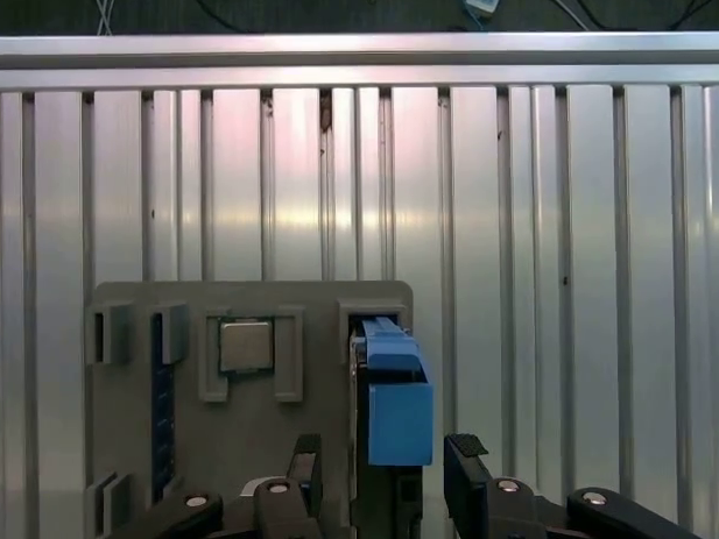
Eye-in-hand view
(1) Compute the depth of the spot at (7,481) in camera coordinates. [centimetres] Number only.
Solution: 30.0
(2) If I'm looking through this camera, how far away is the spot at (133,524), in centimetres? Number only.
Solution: 9.5
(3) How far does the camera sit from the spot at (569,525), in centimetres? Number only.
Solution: 10.7
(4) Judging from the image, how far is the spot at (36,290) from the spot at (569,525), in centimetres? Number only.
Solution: 33.4
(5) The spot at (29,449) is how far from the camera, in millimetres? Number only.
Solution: 303
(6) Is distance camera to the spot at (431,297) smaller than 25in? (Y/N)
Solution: Y
